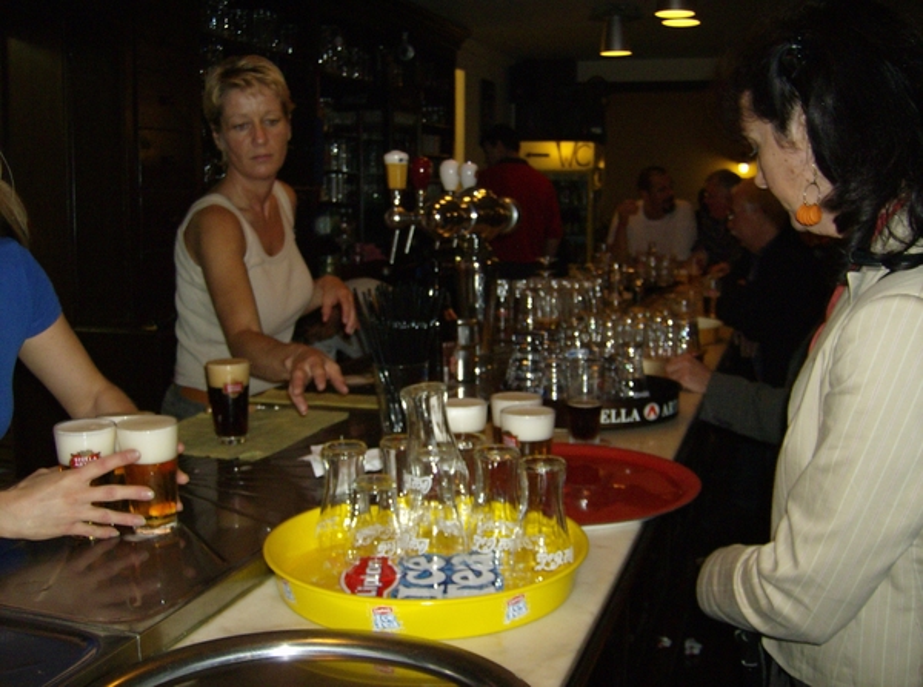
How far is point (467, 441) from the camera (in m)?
1.327
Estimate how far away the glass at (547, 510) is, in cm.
105.3
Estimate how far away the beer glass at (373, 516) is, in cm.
111.4
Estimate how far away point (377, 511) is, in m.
1.085
